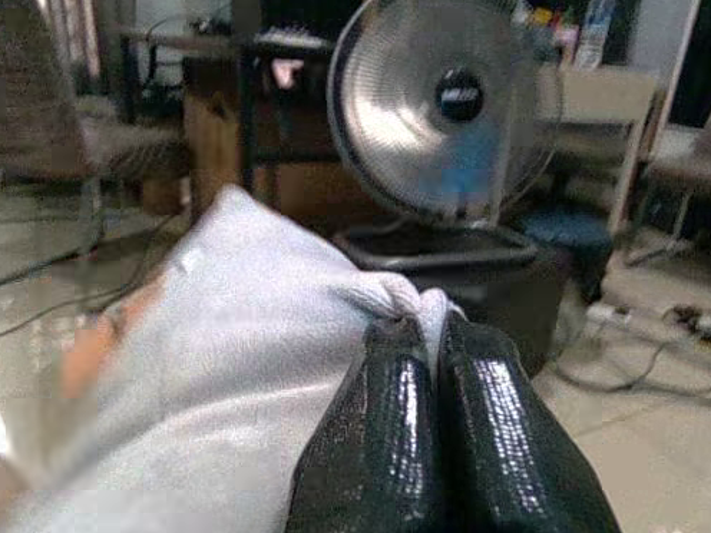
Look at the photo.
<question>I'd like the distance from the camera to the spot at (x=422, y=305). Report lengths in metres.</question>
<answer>0.099</answer>
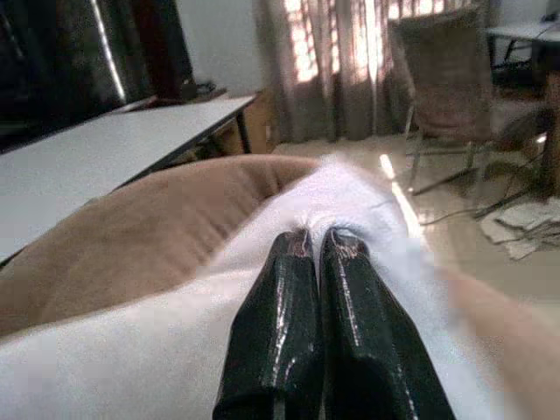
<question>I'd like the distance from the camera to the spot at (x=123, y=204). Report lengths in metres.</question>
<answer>0.531</answer>
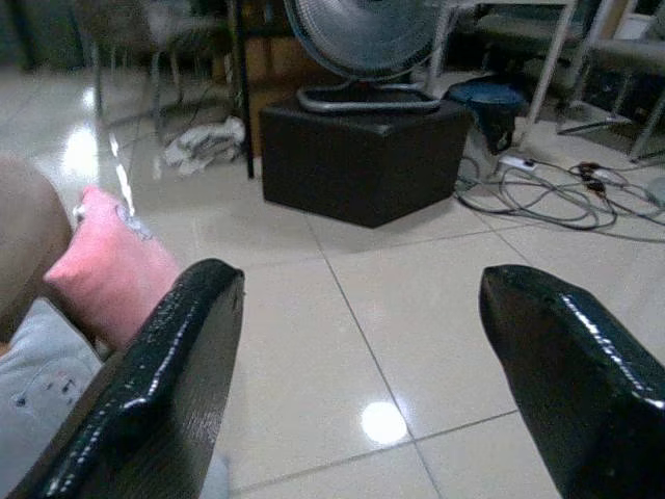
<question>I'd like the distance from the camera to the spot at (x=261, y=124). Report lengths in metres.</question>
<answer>1.166</answer>
